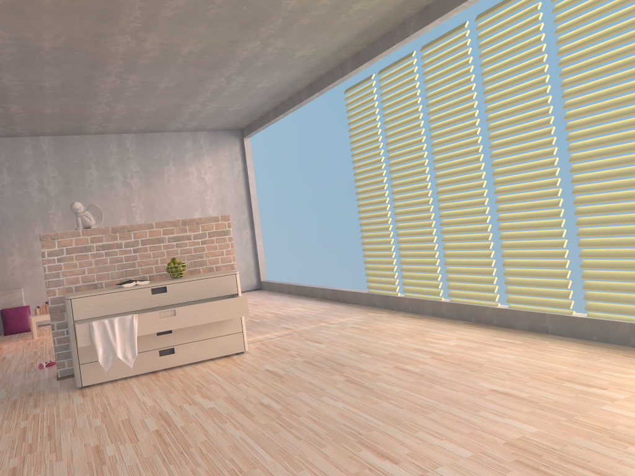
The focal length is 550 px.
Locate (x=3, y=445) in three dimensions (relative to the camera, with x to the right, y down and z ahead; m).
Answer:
(-1.52, 1.01, 2.67)

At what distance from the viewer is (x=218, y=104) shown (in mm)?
6622

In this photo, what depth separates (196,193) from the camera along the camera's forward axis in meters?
8.10

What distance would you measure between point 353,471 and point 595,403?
111 centimetres

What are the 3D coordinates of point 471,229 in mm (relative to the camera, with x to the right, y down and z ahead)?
(1167, -68, 4163)

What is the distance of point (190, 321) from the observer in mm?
3695

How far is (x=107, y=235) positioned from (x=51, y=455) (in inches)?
77.1

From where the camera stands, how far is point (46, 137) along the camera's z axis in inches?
285

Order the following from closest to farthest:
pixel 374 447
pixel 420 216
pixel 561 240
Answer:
pixel 374 447
pixel 561 240
pixel 420 216

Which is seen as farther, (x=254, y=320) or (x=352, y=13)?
(x=254, y=320)

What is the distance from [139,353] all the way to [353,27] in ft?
10.00

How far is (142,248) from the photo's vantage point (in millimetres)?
4218

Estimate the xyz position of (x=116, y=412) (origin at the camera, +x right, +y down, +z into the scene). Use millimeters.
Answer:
(-1092, 950, 2994)

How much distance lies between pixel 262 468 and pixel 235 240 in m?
6.40

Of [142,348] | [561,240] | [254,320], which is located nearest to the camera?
[561,240]

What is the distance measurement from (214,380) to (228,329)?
0.65 m

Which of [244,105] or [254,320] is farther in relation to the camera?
[244,105]

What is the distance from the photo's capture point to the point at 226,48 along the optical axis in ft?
15.3

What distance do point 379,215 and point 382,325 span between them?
46.4 inches

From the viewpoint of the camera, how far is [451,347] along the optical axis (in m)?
3.54

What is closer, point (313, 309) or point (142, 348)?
point (142, 348)

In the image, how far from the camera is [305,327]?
485 cm

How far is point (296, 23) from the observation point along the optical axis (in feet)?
14.1
